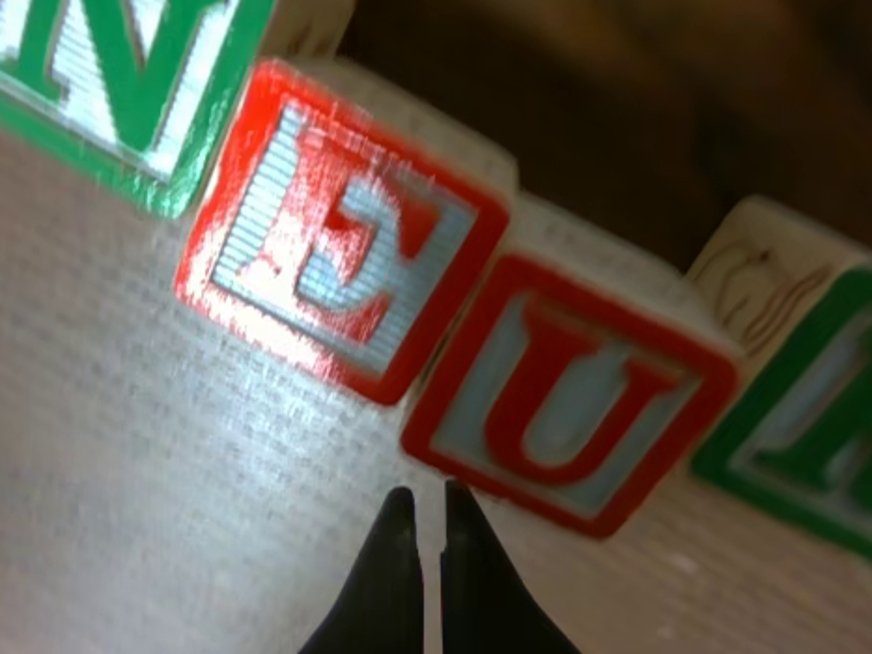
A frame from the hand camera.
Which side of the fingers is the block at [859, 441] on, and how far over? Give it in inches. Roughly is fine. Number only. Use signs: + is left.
-2
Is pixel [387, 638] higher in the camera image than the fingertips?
no
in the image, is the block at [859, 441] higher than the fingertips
yes
